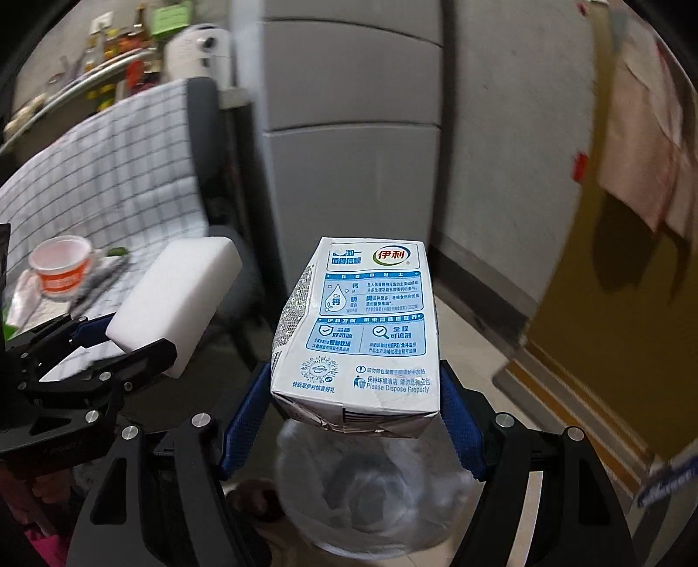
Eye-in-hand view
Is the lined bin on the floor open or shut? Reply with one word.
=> Open
The point at column 384, row 180 and the point at column 405, row 296: which one is nearer to the camera?
=> the point at column 405, row 296
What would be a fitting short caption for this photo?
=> Gripper holding carton above bin
Let me know whether the point at column 183, row 101 is farther from the camera than 20 cm.
=> yep
What's the range from the camera to the milk carton at column 362, row 336?
=> 11.2 cm
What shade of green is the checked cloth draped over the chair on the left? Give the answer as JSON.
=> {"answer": "The checked cloth isn't green; it is white with dark lines."}
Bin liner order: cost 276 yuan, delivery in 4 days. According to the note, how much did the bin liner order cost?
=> The bin liner order cost 276 yuan.
does the camera sit more than 200 cm from the point at column 488, row 331
=> nope
